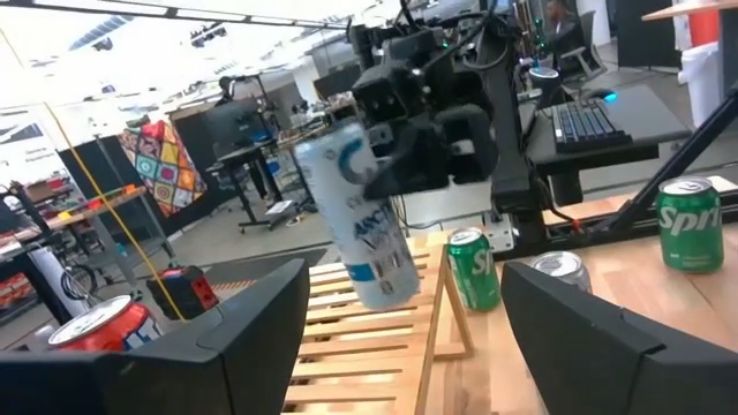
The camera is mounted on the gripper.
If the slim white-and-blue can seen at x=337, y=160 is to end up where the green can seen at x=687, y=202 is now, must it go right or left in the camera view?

Right

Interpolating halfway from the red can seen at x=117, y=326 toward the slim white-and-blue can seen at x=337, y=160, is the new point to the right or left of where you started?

Right

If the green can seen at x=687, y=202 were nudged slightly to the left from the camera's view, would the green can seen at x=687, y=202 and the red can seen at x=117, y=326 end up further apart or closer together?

Closer together

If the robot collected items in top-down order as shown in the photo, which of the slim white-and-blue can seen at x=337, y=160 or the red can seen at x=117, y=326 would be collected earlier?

The slim white-and-blue can

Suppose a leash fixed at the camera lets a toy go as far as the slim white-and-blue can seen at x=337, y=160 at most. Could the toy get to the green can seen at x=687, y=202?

No

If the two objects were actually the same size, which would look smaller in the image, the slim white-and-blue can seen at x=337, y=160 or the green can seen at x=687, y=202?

The green can

